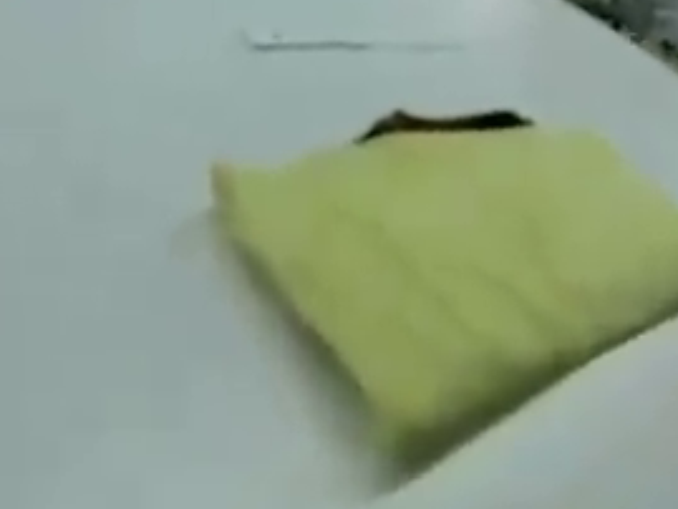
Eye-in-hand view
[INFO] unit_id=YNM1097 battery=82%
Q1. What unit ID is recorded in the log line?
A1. YNM1097

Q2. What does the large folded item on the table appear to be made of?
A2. Fabric

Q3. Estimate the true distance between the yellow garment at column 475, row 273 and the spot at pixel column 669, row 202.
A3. About 233 millimeters.

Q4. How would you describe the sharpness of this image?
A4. The image is blurry, with soft edges and little fine detail.

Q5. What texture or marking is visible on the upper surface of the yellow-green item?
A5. The surface is mostly plain, with a few faint diagonal creases.

